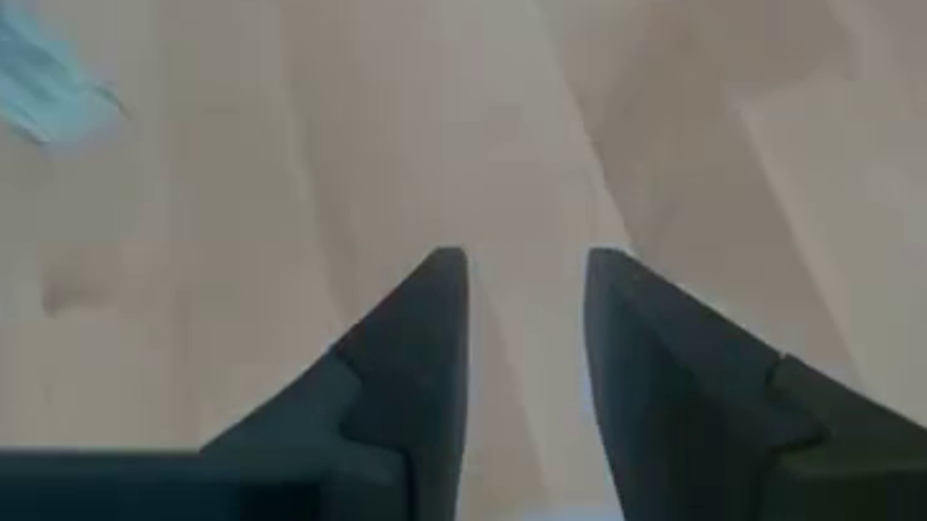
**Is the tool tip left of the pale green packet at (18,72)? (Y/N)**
N.

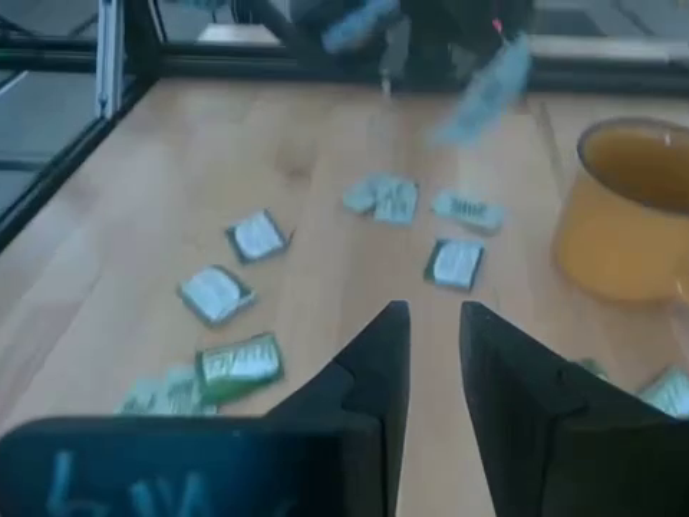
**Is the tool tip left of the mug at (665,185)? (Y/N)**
Y.

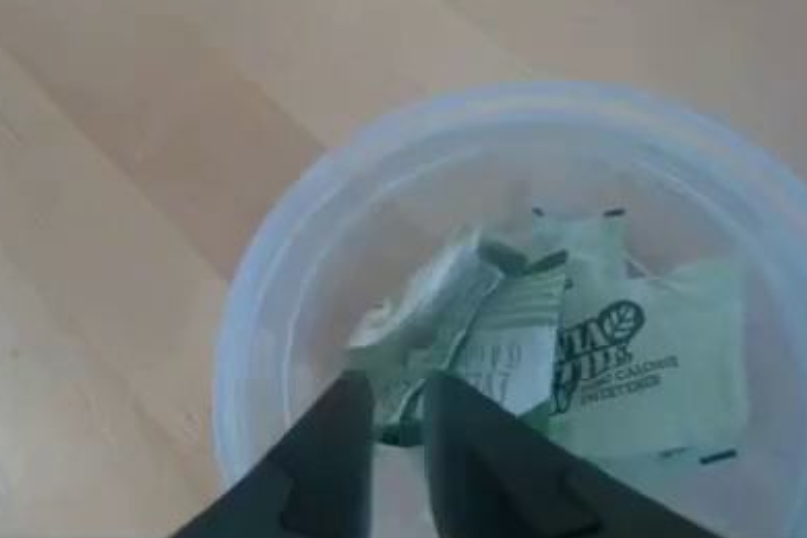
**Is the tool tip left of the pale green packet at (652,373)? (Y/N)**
Y.

